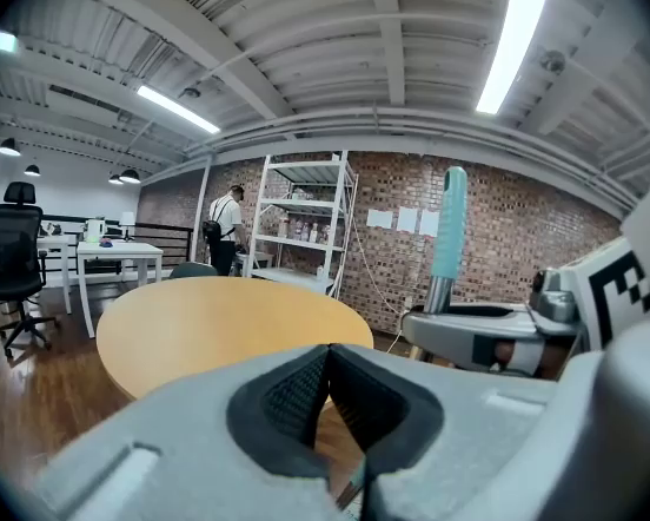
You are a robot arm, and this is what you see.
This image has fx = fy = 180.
range delta the point at (217, 228) minus the point at (244, 337): 1.4 meters
camera-to-point at (332, 111) distance: 1.8 meters
the point at (304, 165) depth: 1.8 meters
